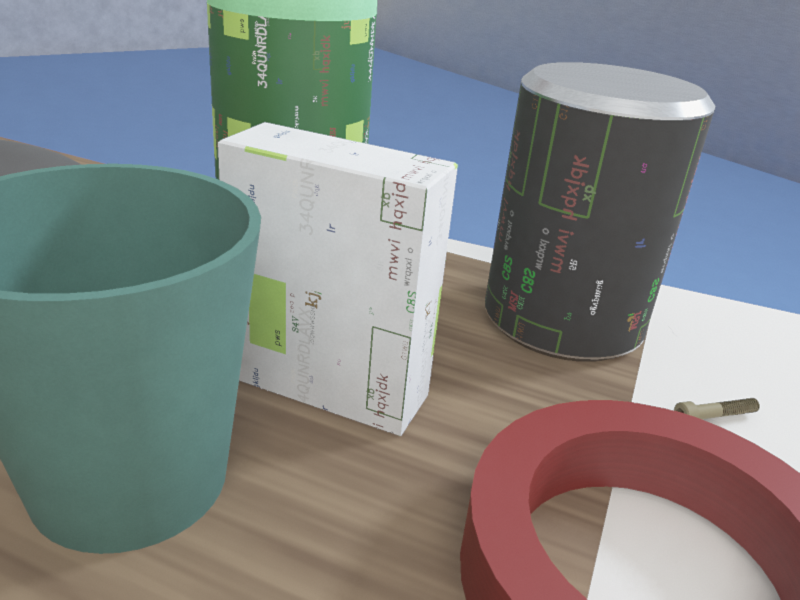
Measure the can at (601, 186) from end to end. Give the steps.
True size ≈ 12.2 cm
Edges: (573, 360), (622, 67)
Apparent size = √((622 - 573)² + (360 - 67)²) = 297 px
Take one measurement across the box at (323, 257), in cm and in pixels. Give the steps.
True size ≈ 9.5 cm
Edges: (305, 402), (339, 138)
Apparent size = √((339 - 305)² + (402 - 138)²) = 266 px
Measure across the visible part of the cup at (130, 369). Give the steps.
True size ≈ 11.1 cm
Edges: (130, 164), (130, 550)
Apparent size = 550 - 164 = 386 px
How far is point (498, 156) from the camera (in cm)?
256.8
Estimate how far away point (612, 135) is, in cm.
24.5
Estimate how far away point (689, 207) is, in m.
2.263
